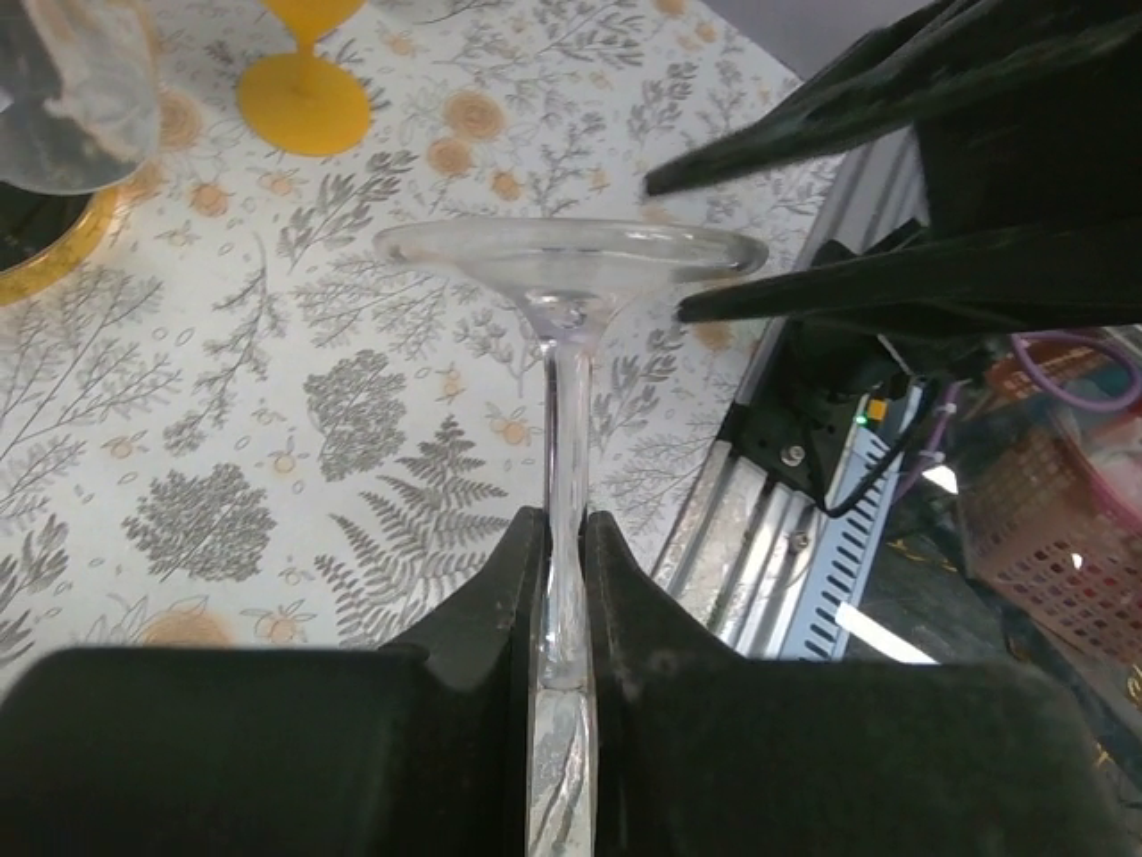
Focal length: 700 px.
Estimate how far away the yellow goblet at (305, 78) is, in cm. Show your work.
Actual span ≈ 6.6 cm
Endpoints: (241, 78), (355, 78)
Span in the image = 355 − 241 = 114 px
Depth = focal length × actual span ÷ span in the image = 700 × 6.6 ÷ 114 = 40.5 cm
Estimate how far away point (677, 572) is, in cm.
40.1
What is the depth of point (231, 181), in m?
0.384
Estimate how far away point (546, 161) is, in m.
0.463
